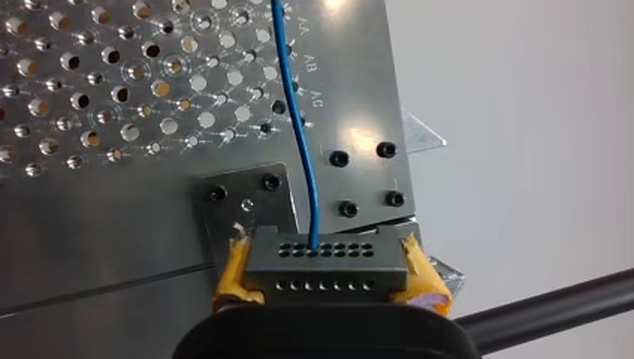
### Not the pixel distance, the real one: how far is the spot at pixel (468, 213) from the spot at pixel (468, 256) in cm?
About 3.3 centimeters

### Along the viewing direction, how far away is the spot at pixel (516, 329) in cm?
About 34.0 centimeters

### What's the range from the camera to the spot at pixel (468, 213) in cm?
About 32.6 centimeters

